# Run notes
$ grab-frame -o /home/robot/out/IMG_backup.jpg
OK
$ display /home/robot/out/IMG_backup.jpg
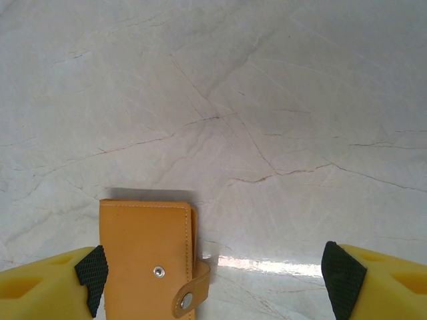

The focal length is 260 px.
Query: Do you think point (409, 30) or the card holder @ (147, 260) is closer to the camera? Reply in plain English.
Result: Out of point (409, 30) and the card holder @ (147, 260), closest to the camera is point (409, 30).
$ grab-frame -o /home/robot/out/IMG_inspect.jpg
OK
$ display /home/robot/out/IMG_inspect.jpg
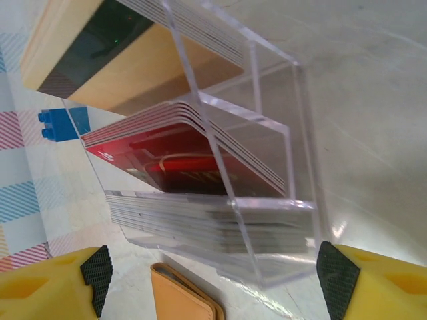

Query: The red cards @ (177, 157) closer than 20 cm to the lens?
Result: Yes.
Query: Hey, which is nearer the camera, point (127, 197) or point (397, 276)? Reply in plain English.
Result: Looking at point (127, 197) and point (397, 276), the camera sits closer to point (397, 276).
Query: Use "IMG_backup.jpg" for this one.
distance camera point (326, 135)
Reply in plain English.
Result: Point (326, 135) sits 17.0 cm from the camera.
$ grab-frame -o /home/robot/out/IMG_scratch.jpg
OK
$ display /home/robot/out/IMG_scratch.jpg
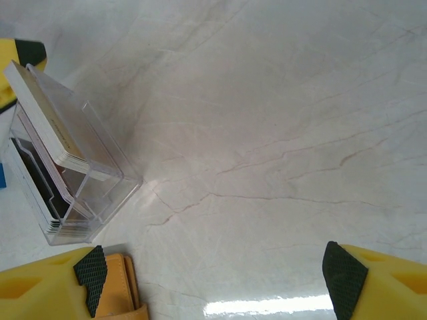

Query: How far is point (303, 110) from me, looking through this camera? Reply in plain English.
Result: Looking through the camera, point (303, 110) is about 16.6 cm away.
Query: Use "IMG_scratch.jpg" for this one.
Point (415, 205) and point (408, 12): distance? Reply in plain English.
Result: Straight-line distance, point (415, 205) to point (408, 12): 10.5 cm.
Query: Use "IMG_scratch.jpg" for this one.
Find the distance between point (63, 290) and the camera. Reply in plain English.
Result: The picture puts point (63, 290) at a depth of 7.0 cm.
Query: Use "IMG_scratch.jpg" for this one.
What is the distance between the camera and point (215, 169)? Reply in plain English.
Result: The range from the camera to point (215, 169) is 19.4 cm.
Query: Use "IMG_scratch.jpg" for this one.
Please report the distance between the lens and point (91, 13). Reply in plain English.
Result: Relative to the camera, point (91, 13) sits at a depth of 25.1 cm.
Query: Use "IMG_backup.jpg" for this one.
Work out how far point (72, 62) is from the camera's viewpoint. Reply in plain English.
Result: From the lens, point (72, 62) is about 21.2 cm away.
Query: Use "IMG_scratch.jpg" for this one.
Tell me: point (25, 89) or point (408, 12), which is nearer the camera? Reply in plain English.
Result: Between point (25, 89) and point (408, 12), the lens is nearest to point (408, 12).
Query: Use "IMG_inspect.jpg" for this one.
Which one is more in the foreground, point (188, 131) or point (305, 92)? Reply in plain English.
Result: Between point (188, 131) and point (305, 92), the one closer to the camera is point (188, 131).
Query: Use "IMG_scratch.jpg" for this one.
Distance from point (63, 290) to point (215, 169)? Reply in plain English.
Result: The estimated distance from point (63, 290) to point (215, 169) is 13.5 cm.
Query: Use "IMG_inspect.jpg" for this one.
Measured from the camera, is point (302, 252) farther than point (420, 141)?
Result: Yes.
